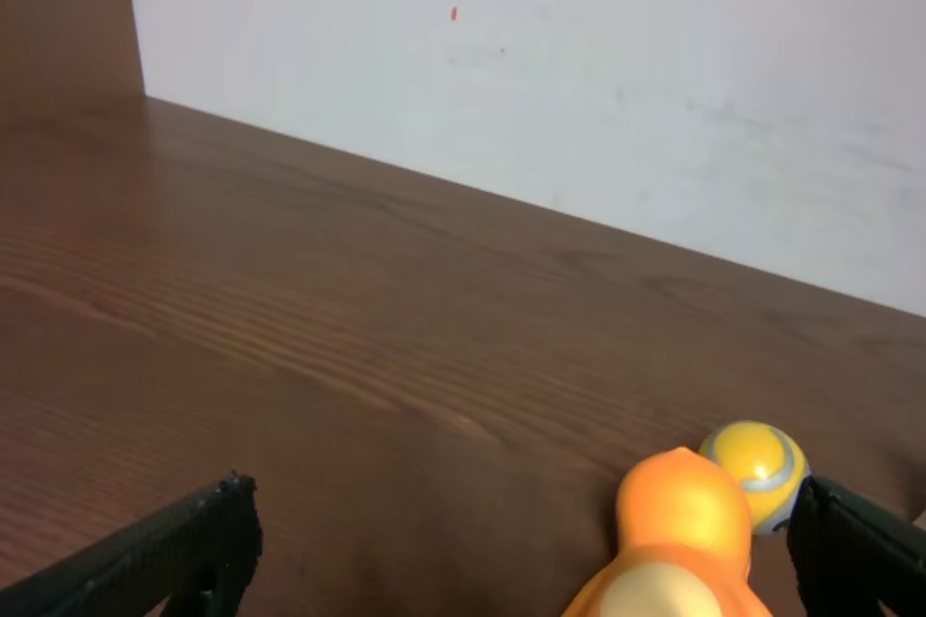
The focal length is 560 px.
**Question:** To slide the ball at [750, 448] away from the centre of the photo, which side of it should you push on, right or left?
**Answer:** left

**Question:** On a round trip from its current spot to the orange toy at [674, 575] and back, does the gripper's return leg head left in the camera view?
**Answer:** yes

